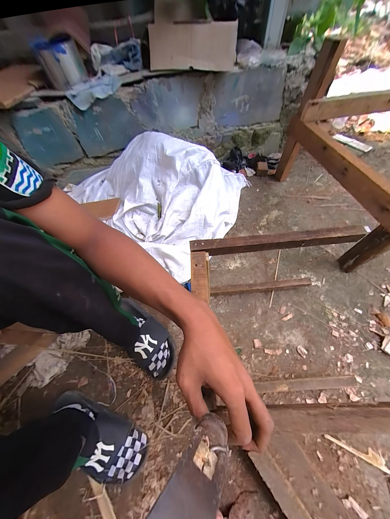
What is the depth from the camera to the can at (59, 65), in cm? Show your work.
Edges: (41, 39), (67, 90)
Actual size across the view ≈ 22.1 cm
Size in pixels = √((67 − 41)² + (90 − 39)²) = 57 px
Focal length ≈ 180 px
Distance = focal length × actual size ÷ size in pixels = 180 × 22.1 ÷ 57 = 69.8 cm
